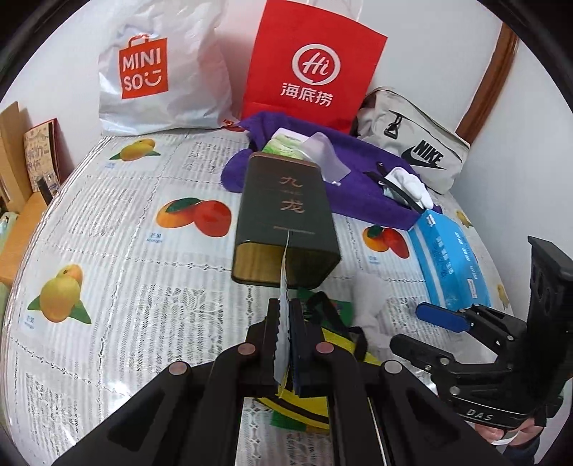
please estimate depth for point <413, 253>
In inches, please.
Roughly 11.2 in from the viewpoint.
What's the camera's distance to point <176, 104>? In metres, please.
Approximately 0.253 m.
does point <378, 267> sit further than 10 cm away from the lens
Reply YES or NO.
YES
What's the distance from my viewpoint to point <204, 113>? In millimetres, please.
Roughly 296 mm from the viewpoint.
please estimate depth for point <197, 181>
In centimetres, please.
Somewhere near 25.4 cm.
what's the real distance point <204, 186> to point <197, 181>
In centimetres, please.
Roughly 1.5 cm in a straight line.
